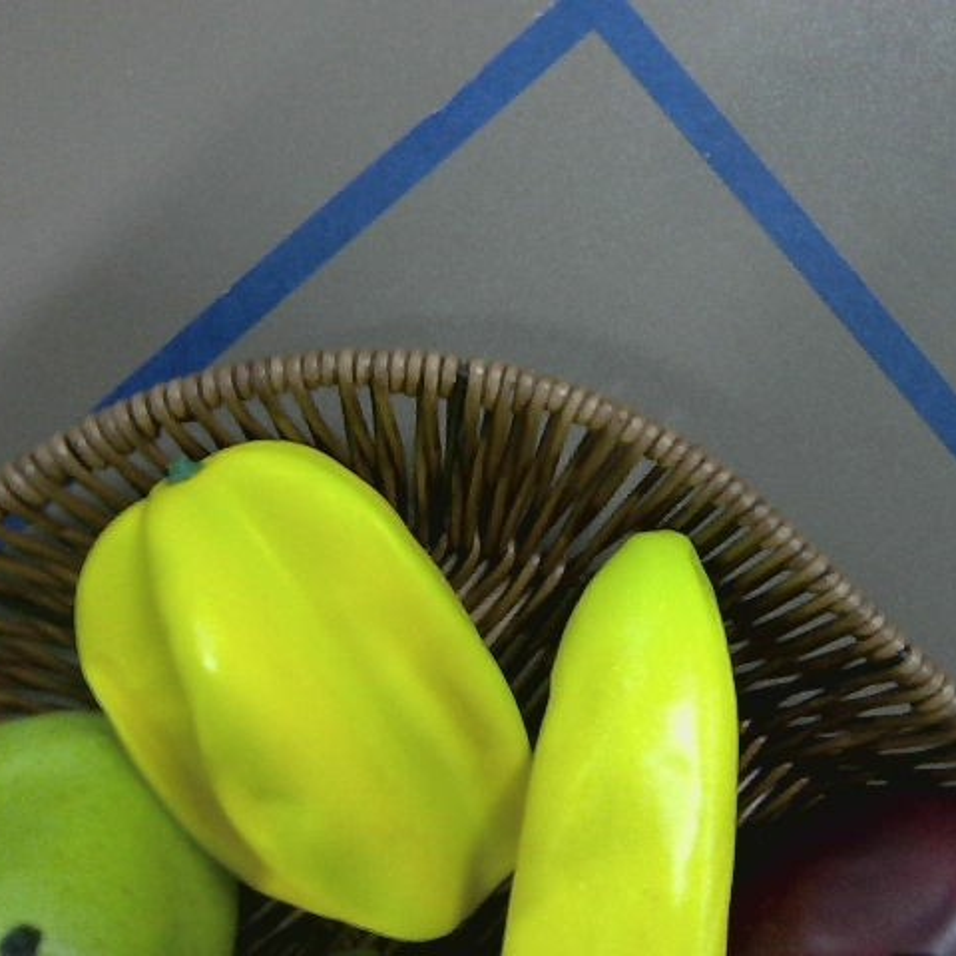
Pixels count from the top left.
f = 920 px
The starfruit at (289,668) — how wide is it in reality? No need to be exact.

6 centimetres

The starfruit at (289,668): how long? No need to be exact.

9 centimetres

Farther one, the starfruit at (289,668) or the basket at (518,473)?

The basket

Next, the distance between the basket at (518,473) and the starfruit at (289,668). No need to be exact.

7 centimetres

